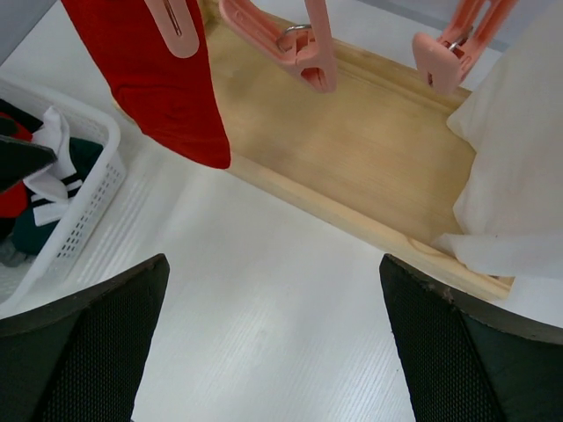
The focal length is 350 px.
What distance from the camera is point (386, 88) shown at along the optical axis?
1.660 ft

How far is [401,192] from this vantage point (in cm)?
46.8

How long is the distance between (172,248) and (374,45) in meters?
0.44

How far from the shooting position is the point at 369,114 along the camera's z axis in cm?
50.3

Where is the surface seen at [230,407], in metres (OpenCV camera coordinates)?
(-0.061, 0.235, 0.414)

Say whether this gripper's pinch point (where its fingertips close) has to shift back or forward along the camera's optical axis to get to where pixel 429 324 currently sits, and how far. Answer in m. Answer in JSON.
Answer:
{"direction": "back", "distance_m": 0.047}

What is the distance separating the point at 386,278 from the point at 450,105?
1.354ft

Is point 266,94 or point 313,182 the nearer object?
point 313,182

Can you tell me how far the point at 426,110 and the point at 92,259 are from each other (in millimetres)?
520

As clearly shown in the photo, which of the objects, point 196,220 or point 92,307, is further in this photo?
point 196,220

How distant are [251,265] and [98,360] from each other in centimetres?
37.0

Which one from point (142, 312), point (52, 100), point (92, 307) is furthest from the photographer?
point (52, 100)

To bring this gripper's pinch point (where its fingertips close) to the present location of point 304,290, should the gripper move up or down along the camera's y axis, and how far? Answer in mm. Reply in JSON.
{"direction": "down", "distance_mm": 79}

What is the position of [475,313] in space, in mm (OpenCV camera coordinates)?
(50, 25, 87)

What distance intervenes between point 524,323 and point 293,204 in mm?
396

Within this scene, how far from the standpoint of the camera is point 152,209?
494mm

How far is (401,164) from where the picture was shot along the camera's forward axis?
1.570 feet

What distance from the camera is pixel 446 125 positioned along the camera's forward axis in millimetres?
487

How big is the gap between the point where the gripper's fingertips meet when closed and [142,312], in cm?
5.5

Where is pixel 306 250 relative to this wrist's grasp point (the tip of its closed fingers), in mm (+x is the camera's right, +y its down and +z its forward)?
(37, 28, 311)

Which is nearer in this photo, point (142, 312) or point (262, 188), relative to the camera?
point (142, 312)

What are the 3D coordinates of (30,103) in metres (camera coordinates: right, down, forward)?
(-0.347, -0.153, 0.471)

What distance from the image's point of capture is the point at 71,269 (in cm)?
47.4

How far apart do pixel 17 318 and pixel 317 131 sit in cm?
46.0

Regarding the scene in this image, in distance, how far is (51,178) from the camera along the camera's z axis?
0.44 meters

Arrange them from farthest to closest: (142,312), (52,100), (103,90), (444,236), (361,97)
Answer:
(103,90) > (361,97) > (52,100) > (444,236) > (142,312)

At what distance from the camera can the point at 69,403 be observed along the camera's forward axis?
7.9 centimetres
